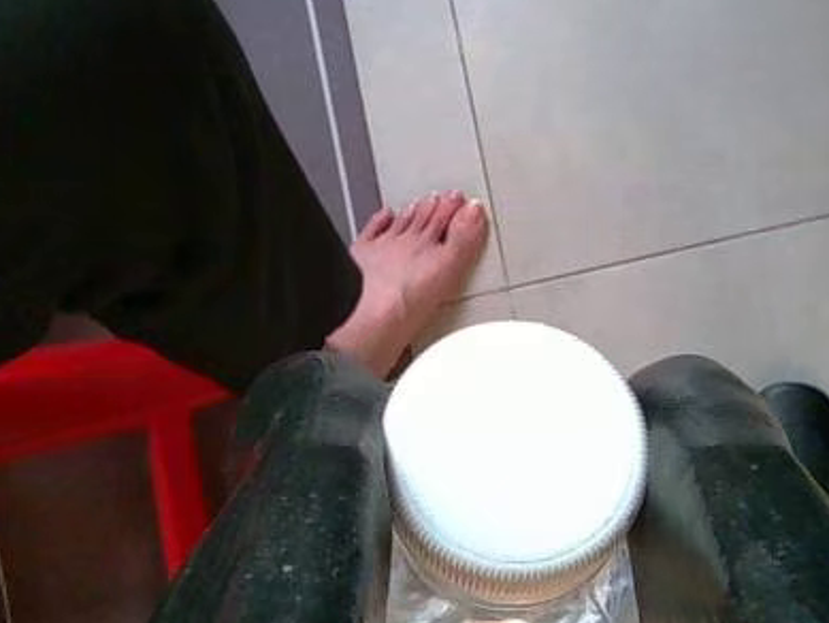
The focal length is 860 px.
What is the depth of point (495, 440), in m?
0.085
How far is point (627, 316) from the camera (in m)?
0.674
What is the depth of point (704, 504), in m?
0.069
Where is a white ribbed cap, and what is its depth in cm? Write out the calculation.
Pixel: (514, 429)
Edges: (502, 324), (534, 601)
Span in the image = √((534 − 502)² + (601 − 324)²) = 279 px
Real span ≈ 3.0 cm
Depth = focal length × real span / span in the image = 860 × 3.0 / 279 = 9.2 cm
